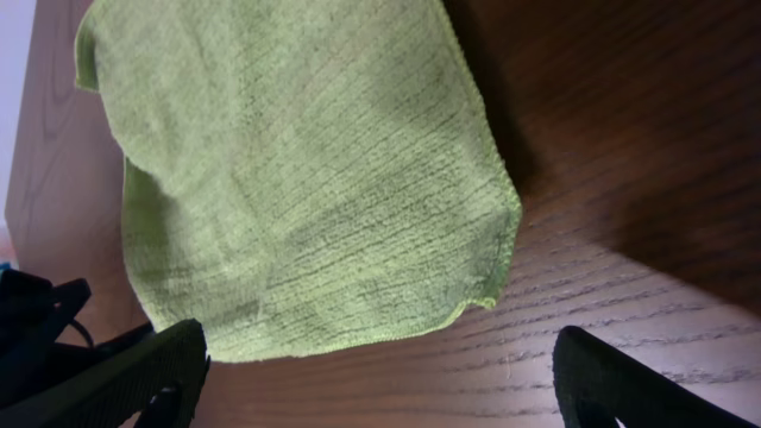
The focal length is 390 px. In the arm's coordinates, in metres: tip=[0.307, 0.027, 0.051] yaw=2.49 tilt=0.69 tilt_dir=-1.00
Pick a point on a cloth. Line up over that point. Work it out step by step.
Cloth: pixel (321, 214)
Where the gripper would land: (467, 289)
Offset right in the picture ≈ -0.077 m
Offset up in the picture ≈ 0.015 m
Picture right, in the arm's axes = (cos(yaw), sin(yaw)) = (cos(2.49), sin(2.49)) = (-0.795, 0.606)
Picture up, in the arm's axes = (-sin(yaw), cos(yaw)) = (-0.606, -0.795)
Move = offset right × picture right + offset up × picture up = -0.077 × (-0.795, 0.606) + 0.015 × (-0.606, -0.795) = (0.052, -0.059) m
Target = tip + move = (0.307, 0.027) + (0.052, -0.059) = (0.359, -0.032) m
Distance to move = √(0.052² + (-0.059)²) = 0.079 m
Lined up before moving (within 0.02 m)? 0.079 ≥ 0.02, so no
